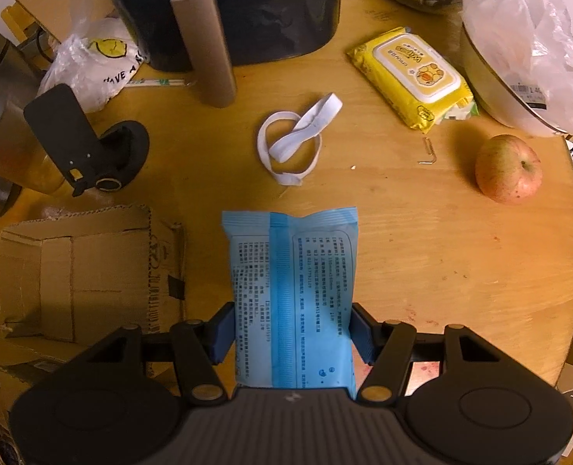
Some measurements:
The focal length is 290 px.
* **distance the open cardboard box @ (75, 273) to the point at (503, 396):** 14.3 inches.
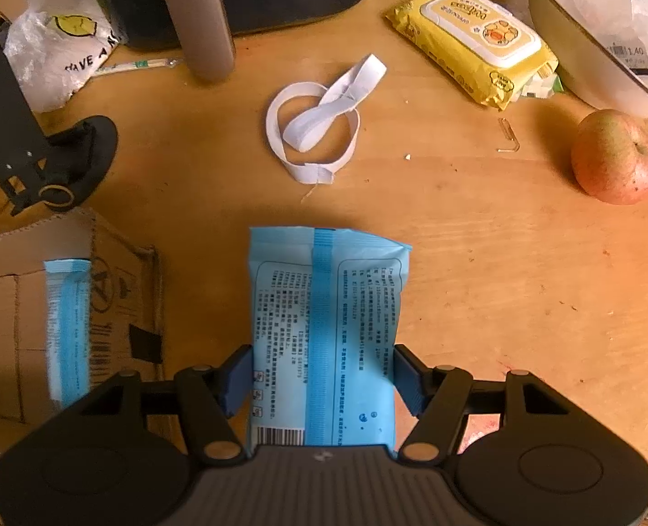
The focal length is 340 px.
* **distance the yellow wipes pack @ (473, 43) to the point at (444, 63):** 1.2 inches.
